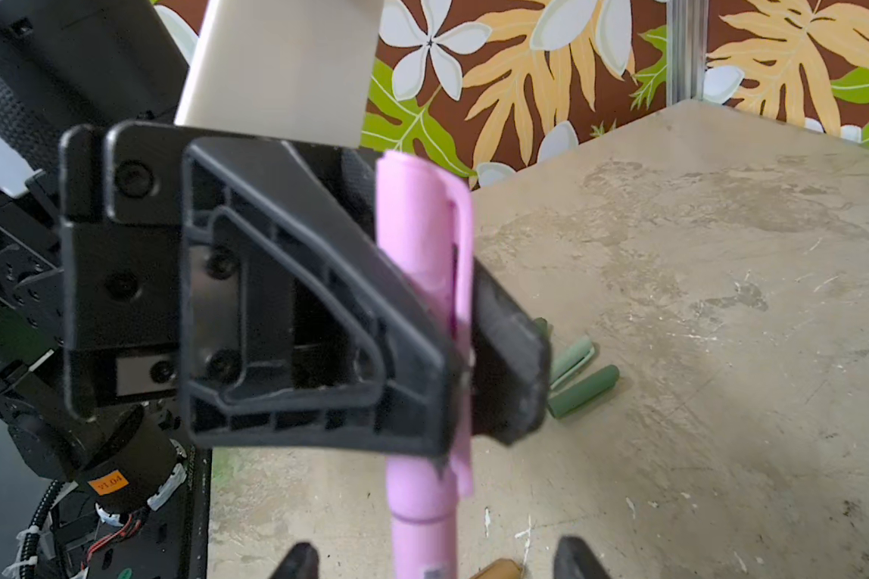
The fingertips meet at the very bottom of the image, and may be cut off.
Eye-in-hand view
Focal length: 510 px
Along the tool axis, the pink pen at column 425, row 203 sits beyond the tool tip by 22mm.
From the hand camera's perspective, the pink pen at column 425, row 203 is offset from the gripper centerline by 59mm up.
